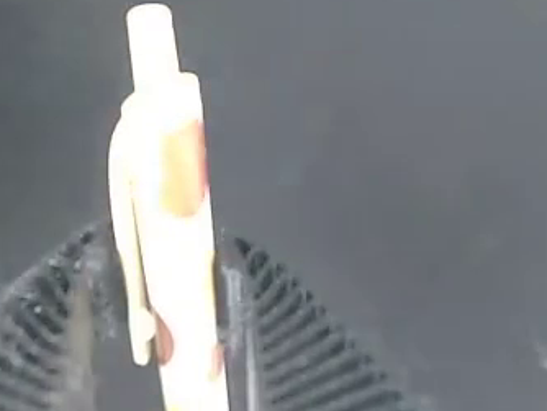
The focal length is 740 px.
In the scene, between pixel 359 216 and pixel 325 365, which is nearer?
pixel 325 365

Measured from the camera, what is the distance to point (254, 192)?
253 mm

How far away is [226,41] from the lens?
238 millimetres

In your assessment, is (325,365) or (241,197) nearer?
(325,365)

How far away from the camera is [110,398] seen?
0.826 feet

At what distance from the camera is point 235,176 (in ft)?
0.818

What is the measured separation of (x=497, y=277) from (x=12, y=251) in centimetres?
17.6

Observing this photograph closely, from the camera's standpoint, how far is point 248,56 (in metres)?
0.241

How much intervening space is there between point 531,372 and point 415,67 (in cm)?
13.0

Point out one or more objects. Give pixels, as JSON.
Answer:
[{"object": "pen", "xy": [167, 176]}]

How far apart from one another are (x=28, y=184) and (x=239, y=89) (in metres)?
0.075

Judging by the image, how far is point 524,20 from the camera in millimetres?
269

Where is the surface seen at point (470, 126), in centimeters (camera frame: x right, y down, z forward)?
(7.1, -2.9, 27.3)

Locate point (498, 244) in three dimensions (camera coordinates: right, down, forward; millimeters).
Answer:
(83, 14, 287)

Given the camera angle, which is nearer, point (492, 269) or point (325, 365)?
point (325, 365)

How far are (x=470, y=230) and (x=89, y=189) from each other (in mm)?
140

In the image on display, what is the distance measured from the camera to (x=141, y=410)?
25.7 cm

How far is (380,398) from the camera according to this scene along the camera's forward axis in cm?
9.5
